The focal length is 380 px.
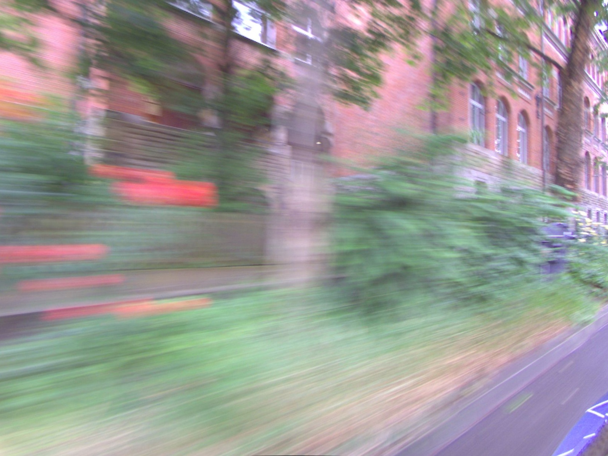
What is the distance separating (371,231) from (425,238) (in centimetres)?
69

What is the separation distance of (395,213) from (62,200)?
4772 mm

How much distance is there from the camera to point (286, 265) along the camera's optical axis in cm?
806

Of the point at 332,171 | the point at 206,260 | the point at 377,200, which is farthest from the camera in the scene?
the point at 206,260

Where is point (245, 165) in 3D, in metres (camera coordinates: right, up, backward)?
(-2.54, 2.62, -16.39)

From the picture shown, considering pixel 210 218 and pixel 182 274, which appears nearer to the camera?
pixel 182 274

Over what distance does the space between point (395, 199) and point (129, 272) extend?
167 inches

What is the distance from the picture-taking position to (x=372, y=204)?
4531mm

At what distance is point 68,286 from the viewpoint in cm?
539

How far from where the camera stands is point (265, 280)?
759 centimetres

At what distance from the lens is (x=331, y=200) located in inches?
166

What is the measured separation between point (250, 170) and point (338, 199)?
1249 centimetres

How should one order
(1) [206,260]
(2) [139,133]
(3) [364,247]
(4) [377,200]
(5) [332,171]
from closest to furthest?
(3) [364,247] < (4) [377,200] < (5) [332,171] < (1) [206,260] < (2) [139,133]

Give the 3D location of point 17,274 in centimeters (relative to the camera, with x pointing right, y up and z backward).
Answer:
(-387, -61, -503)

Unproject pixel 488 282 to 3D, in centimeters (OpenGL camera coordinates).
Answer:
(307, -88, -636)

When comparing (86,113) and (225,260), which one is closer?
(86,113)

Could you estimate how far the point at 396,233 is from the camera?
3.98 m

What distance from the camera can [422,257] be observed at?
3848 millimetres

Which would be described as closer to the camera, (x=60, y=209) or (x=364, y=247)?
(x=364, y=247)

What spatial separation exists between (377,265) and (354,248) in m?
0.56

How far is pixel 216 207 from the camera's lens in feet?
25.6

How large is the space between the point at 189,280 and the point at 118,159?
8259 millimetres

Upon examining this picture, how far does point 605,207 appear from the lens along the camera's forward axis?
1242 inches
